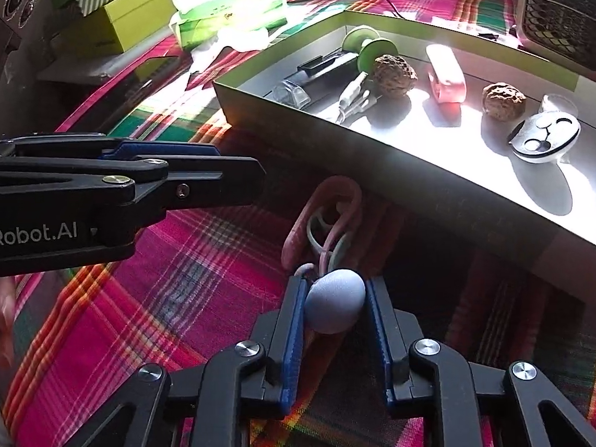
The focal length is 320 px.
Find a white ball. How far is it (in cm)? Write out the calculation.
Location: (335, 297)
Edges: (324, 333), (345, 269)
Apparent size = √((345 − 324)² + (333 − 269)²) = 67 px
Physical size ≈ 2.4 cm
Depth = focal length × physical size / apparent size = 320 × 2.4 / 67 = 11.5 cm
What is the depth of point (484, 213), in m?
0.117
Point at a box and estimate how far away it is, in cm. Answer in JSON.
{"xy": [440, 177], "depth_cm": 12.1}
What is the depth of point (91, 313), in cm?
13.3
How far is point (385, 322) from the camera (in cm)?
8.9
